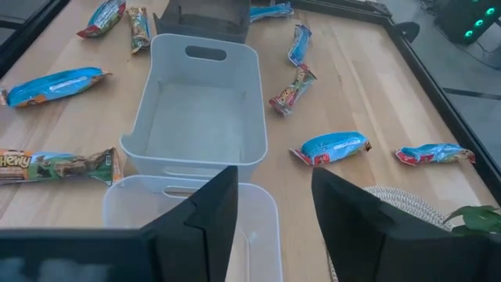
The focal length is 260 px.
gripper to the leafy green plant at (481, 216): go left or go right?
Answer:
right
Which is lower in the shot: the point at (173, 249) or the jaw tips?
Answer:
the point at (173, 249)
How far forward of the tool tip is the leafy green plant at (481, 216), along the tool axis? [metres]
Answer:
approximately 0.102 metres
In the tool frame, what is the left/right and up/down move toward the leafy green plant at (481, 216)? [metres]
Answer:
right 0.205 metres, down 0.094 metres
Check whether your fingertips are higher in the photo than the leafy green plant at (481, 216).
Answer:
yes
